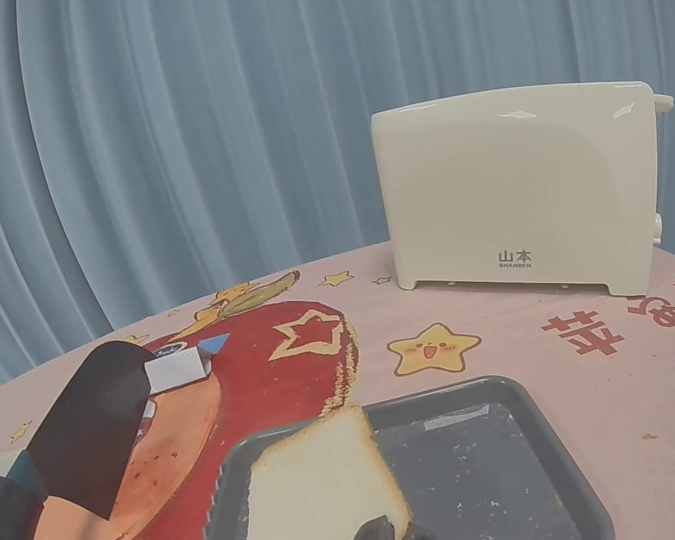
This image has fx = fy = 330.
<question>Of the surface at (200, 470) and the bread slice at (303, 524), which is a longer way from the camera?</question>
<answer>I think the surface at (200, 470).</answer>
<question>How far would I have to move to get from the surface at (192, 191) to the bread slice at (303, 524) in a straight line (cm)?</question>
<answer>It comes to 97.1 centimetres.</answer>
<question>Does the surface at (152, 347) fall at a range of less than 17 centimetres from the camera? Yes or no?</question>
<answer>no</answer>
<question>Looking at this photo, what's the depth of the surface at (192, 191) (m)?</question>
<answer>Its depth is about 0.920 metres.</answer>
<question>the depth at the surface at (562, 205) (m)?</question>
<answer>Maybe 0.208 metres.</answer>
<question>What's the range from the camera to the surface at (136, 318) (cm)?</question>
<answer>The depth is 100.3 centimetres.</answer>
